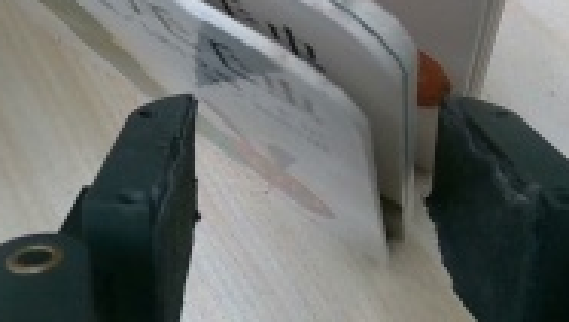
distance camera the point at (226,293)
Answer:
18.3 centimetres
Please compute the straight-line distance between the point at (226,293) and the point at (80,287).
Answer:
12.1 centimetres
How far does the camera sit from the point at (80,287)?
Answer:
6.4 centimetres
